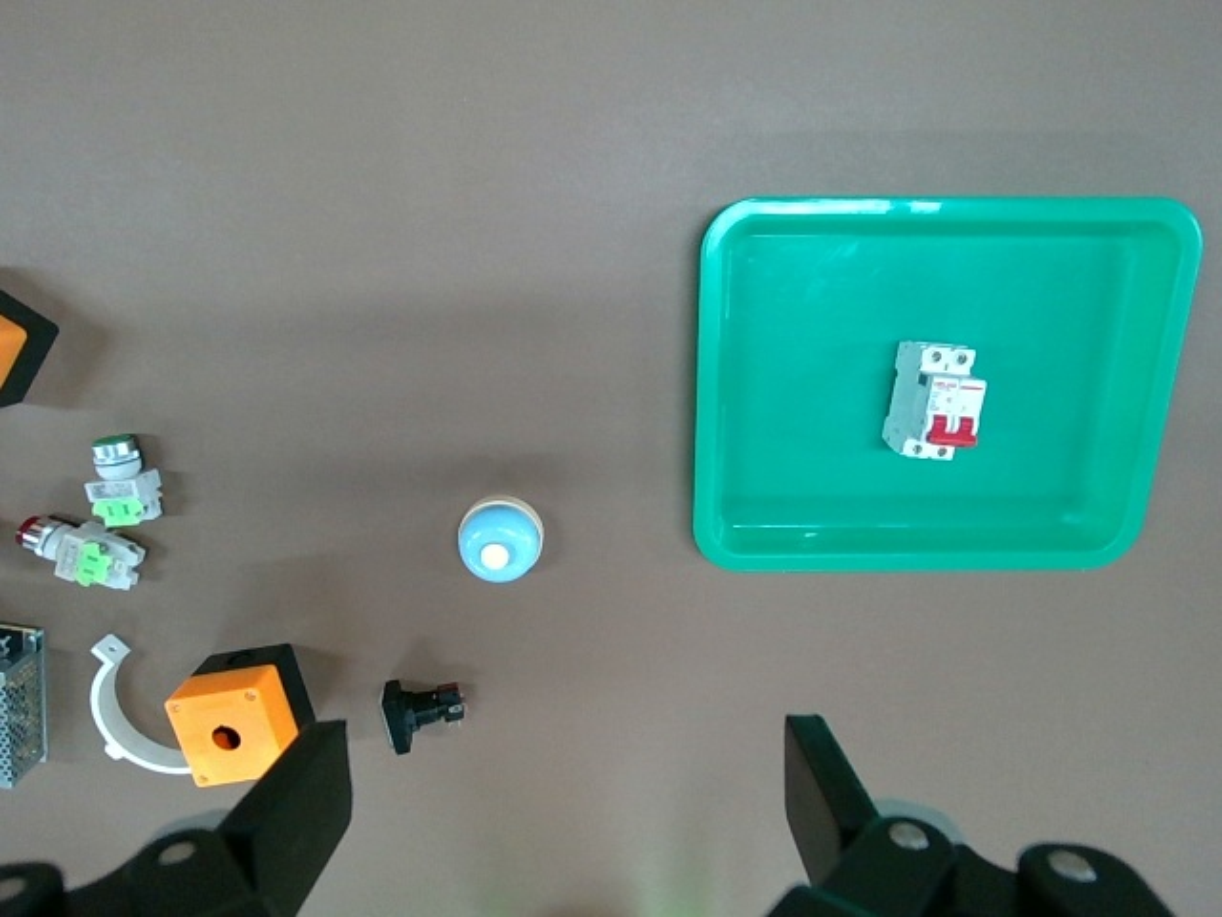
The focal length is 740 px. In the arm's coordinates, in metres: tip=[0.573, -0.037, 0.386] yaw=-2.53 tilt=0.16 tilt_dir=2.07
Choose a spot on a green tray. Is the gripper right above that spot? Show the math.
Green tray: pixel (764, 383)
Where the gripper would land: (604, 395)
Gap right in the picture ≈ 0.118 m
Gap up in the picture ≈ 0.008 m
Picture right, in the arm's axes = (cos(yaw), sin(yaw)) = (cos(-2.53), sin(-2.53)) = (-0.819, -0.574)
Picture up, in the arm's axes = (-sin(yaw), cos(yaw)) = (0.574, -0.819)
Move = gap right × picture right + gap up × picture up = 0.118 × (-0.819, -0.574) + 0.008 × (0.574, -0.819) = (-0.092, -0.074) m
Goal = tip + move = (0.573, -0.037) + (-0.092, -0.074) = (0.481, -0.111) m
Distance to move = √((-0.092)² + (-0.074)²) = 0.118 m
Lined up (within 0.02 m)? 0.118 ≥ 0.02, so no
